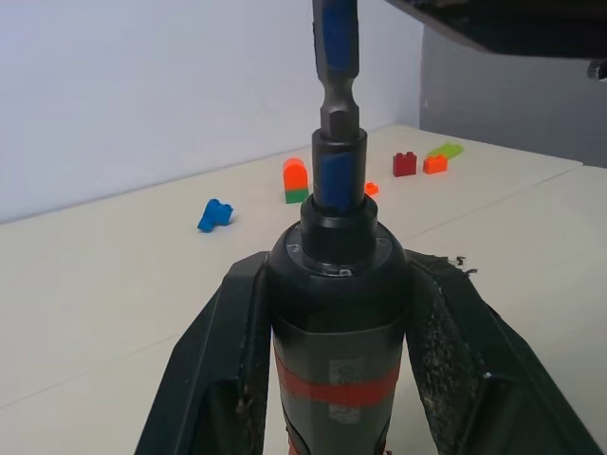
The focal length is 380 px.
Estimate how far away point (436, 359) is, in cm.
7.0
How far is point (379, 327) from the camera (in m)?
0.079
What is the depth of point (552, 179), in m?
0.508
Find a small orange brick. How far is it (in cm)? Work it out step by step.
Location: (434, 165)
Endpoints: (423, 166), (446, 162)
Apparent size = √((446 - 423)² + (166 - 162)²) = 23 px
Real size ≈ 3.6 cm
Depth = focal length · real size / apparent size = 380 · 3.6 / 23 = 59.5 cm
